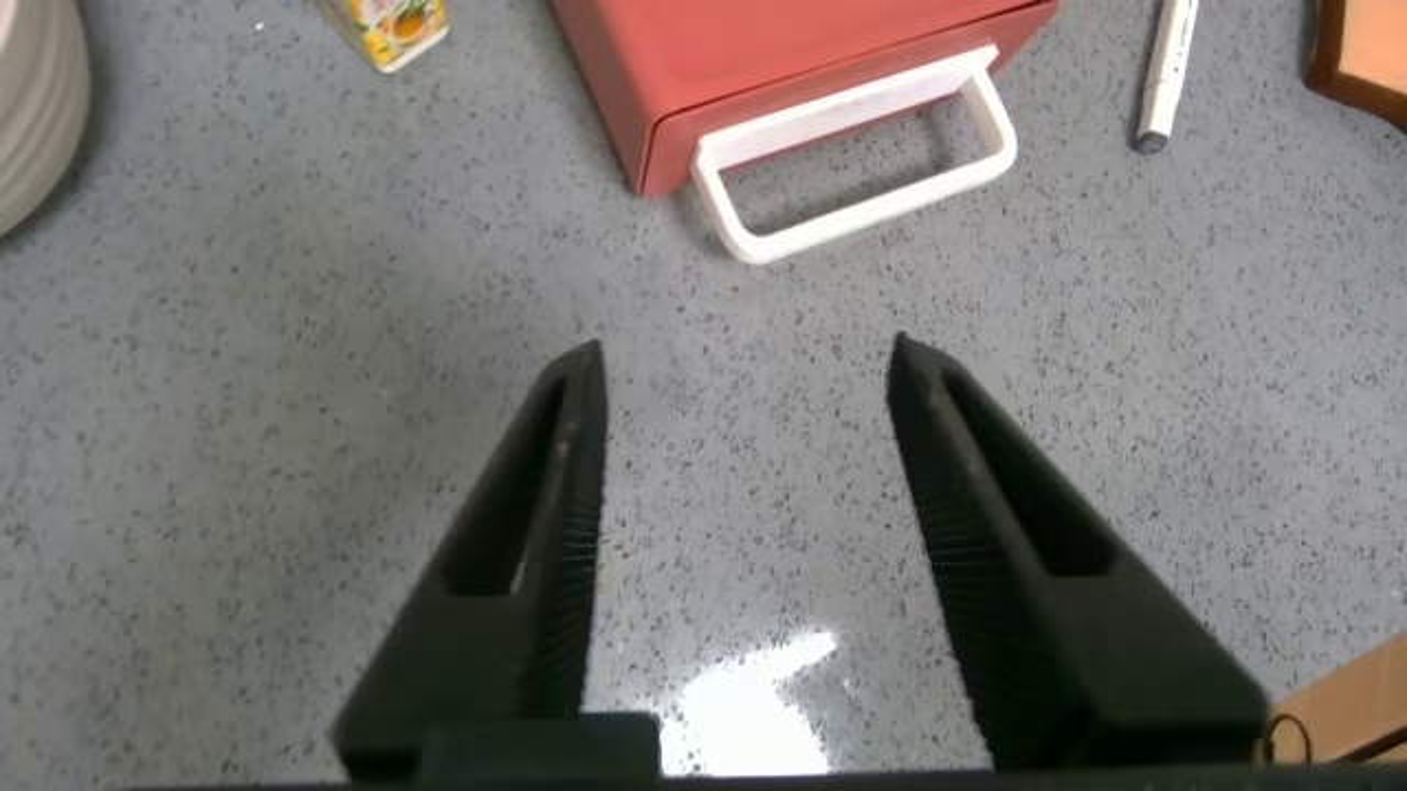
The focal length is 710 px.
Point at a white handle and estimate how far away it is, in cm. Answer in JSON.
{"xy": [730, 146], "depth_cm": 29.7}
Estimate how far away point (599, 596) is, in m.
0.307
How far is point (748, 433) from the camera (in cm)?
32.9
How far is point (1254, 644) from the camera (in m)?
0.353
